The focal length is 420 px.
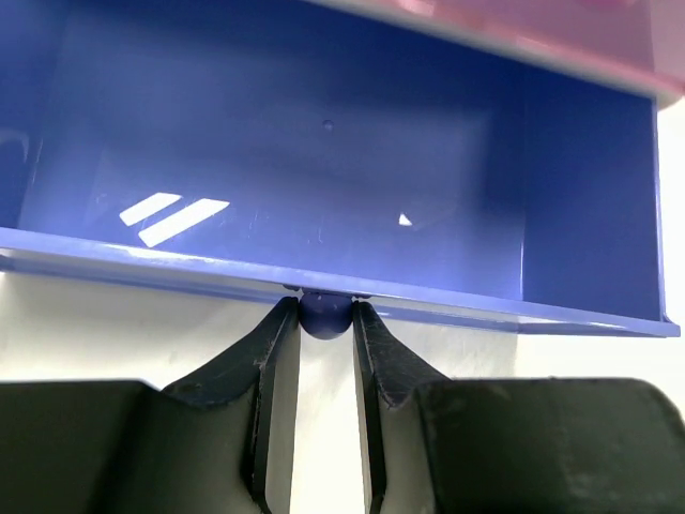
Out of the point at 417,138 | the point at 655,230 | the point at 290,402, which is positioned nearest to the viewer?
the point at 290,402

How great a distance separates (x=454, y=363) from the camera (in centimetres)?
19.7

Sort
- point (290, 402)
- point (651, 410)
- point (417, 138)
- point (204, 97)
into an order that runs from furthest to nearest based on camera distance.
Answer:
1. point (417, 138)
2. point (204, 97)
3. point (290, 402)
4. point (651, 410)

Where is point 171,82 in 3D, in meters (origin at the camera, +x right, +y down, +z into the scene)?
(-0.073, -0.076, 0.175)

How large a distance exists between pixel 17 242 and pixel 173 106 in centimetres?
10.8

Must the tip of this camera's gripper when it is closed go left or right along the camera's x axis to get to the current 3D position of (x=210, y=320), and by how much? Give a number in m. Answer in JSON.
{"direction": "left", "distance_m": 0.048}

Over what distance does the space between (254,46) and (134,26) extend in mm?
50

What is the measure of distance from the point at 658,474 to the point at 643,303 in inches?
5.65

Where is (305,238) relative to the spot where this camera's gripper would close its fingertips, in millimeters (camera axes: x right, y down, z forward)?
(-12, -27, 33)

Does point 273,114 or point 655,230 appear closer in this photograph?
point 655,230

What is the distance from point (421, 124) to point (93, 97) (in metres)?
0.14

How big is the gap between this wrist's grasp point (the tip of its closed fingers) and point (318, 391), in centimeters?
4.6

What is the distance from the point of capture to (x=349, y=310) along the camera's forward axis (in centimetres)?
13.8

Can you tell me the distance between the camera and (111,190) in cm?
16.3

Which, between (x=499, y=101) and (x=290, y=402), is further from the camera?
(x=499, y=101)

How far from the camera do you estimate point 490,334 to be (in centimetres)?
20.5

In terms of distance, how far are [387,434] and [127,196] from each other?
15.5cm

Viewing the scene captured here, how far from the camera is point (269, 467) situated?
0.278 ft

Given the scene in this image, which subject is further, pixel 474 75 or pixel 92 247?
pixel 474 75

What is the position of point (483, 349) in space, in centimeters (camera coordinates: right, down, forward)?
(6.7, 4.2, 20.2)

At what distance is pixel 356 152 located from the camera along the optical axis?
7.55 inches

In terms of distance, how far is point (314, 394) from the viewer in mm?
175

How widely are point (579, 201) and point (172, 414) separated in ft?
0.63

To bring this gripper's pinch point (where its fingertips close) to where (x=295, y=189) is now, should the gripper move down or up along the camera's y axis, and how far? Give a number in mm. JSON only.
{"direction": "up", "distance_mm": 49}

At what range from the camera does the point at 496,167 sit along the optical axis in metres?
0.22

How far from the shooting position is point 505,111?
0.725 ft

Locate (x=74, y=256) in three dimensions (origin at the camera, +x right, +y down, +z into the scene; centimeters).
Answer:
(-5.8, -0.1, 8.9)
